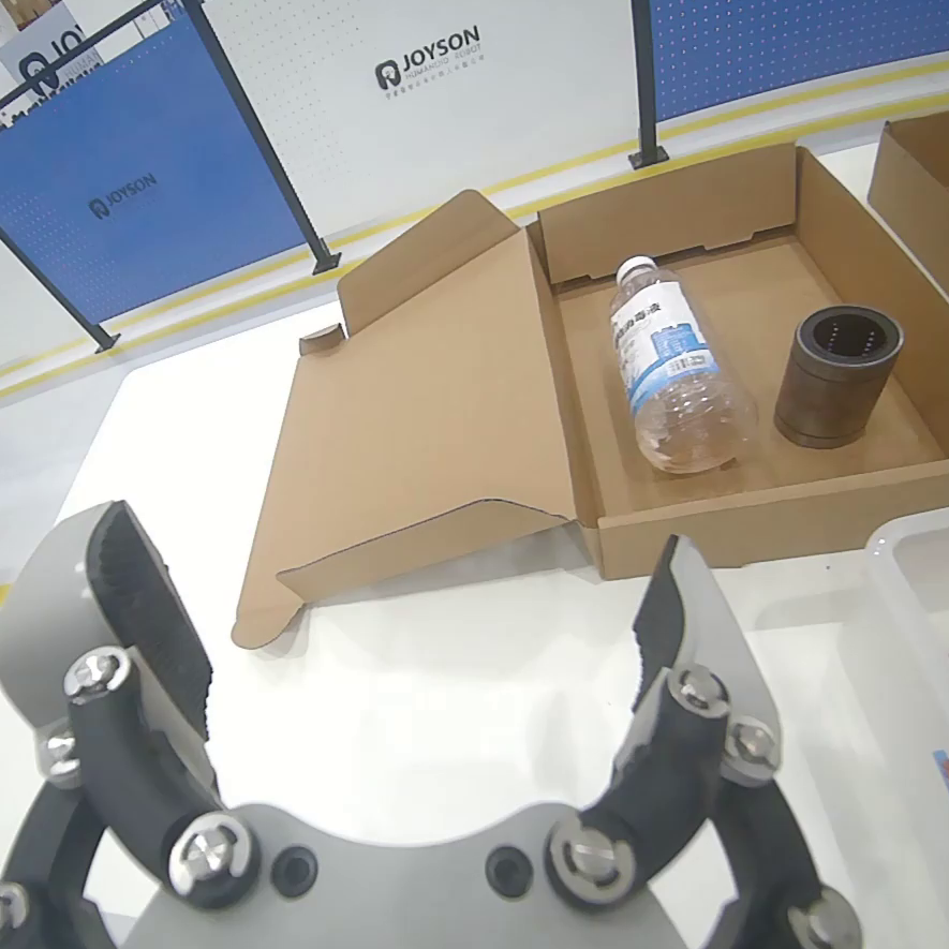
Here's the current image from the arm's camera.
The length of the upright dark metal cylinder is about 8 cm.
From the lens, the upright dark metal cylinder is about 26 cm away.
